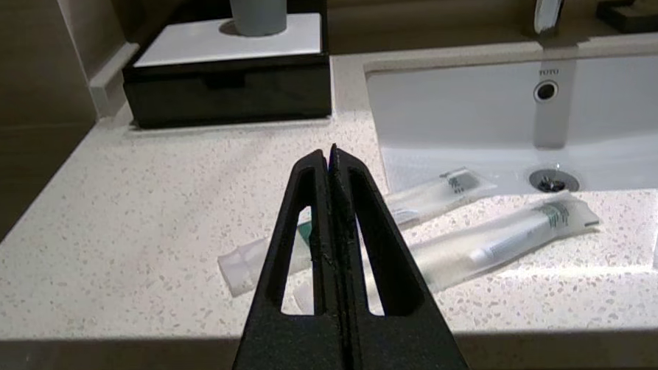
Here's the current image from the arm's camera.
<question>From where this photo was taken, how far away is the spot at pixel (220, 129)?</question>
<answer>19.8in</answer>
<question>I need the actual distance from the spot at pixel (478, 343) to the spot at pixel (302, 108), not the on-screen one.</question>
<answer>11.7in</answer>
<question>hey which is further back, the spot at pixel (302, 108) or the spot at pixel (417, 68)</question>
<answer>The spot at pixel (417, 68)</answer>
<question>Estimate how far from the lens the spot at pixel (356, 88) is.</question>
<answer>22.5in</answer>
